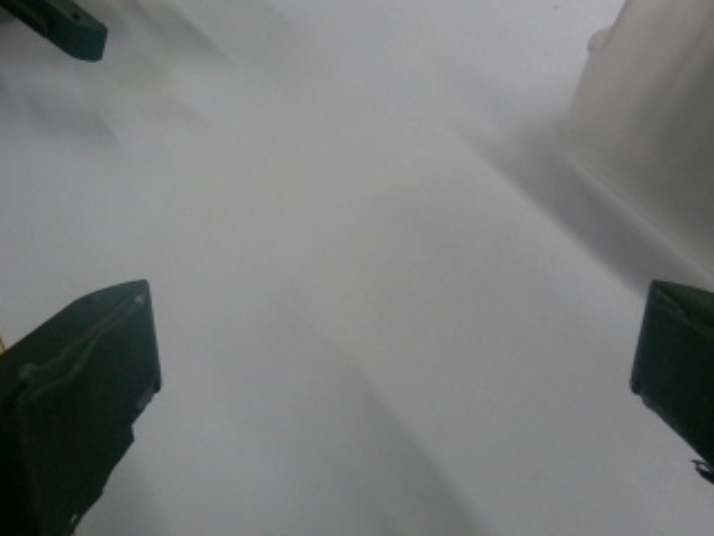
**Question:** What's the distance between the spot at [244, 130] and the spot at [280, 36] (centimeters)?
**Answer:** It comes to 8.8 cm.

**Question:** Find a white sheet and give the pixel. If something is missing from the image, reply not visible.
**Answer:** [326, 224]

